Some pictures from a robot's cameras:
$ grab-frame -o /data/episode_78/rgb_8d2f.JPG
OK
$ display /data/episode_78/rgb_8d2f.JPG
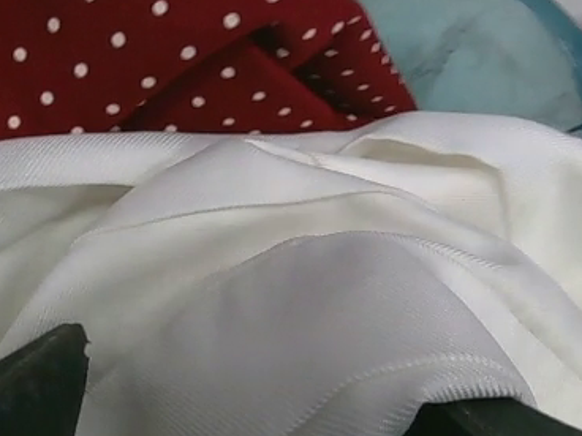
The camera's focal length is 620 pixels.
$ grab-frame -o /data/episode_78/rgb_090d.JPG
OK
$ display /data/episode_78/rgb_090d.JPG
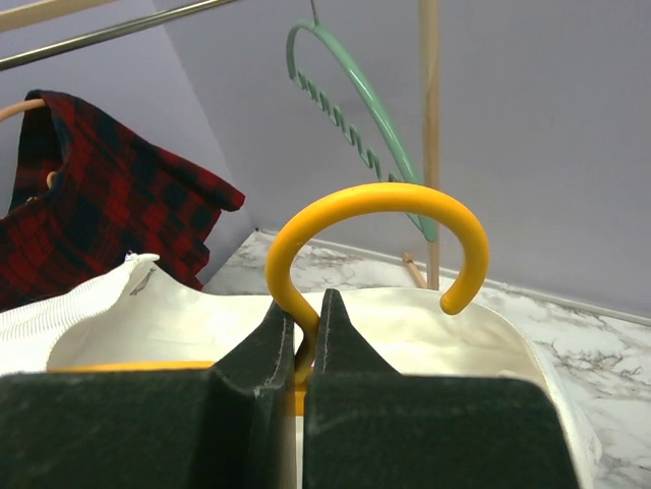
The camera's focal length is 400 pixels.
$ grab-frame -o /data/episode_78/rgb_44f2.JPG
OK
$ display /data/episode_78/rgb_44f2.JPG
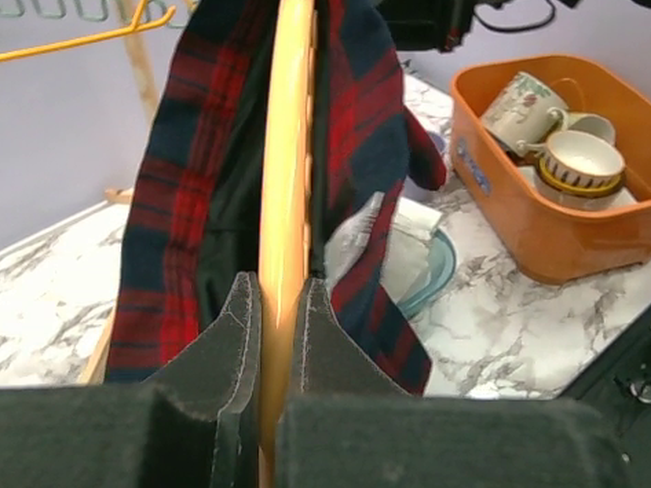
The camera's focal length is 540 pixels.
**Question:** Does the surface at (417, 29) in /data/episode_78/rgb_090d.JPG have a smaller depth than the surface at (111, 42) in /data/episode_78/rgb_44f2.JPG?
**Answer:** Yes.

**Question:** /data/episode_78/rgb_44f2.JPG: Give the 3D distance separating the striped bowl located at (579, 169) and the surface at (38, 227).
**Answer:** 88 centimeters.

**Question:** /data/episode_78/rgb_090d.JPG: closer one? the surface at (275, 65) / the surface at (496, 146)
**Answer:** The surface at (496, 146).

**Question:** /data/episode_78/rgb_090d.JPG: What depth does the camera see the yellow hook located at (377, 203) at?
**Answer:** 9 centimeters.

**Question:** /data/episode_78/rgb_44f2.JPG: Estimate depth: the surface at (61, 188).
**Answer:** 90 centimeters.

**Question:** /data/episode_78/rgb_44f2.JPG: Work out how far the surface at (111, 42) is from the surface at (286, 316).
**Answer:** 84 centimeters.

